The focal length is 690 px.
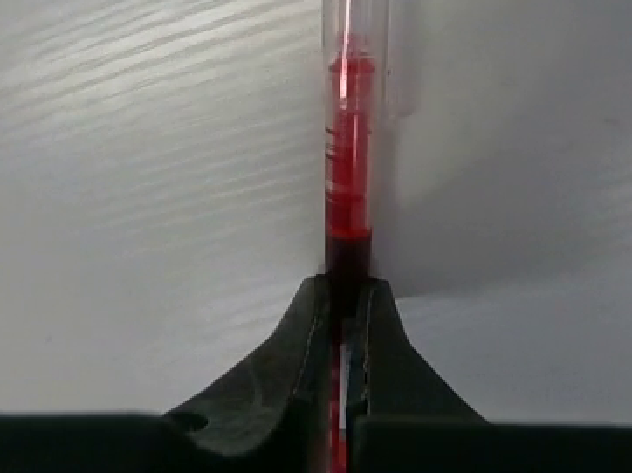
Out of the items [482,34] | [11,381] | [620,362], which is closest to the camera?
[482,34]

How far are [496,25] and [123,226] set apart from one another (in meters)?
0.092

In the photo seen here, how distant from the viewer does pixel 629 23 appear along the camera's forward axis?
0.393ft

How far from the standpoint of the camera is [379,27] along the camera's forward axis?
12.8 centimetres

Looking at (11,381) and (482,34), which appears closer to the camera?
(482,34)

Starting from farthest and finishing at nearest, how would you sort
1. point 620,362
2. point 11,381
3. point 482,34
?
point 11,381 → point 620,362 → point 482,34

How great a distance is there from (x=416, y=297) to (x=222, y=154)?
2.07 inches

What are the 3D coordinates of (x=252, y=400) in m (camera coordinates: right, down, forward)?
(-0.007, 0.020, 0.084)

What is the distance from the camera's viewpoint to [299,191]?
14.7cm

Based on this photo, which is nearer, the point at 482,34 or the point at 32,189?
the point at 482,34

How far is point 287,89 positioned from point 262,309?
0.053m

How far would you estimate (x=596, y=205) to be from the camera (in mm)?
136

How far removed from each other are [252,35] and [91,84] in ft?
0.121

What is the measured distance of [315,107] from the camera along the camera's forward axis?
0.138 m

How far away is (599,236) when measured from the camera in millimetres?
138

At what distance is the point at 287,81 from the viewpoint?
5.39 inches

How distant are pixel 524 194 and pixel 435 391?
6.5 cm

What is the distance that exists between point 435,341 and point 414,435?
4.95 inches

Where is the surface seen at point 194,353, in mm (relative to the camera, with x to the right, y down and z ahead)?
(-29, 28, 171)

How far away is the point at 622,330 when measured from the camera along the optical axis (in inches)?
5.77

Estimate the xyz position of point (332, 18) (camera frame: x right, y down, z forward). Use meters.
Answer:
(0.003, -0.042, 0.129)

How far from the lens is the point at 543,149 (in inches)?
5.23

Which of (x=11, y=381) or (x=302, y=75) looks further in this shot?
(x=11, y=381)
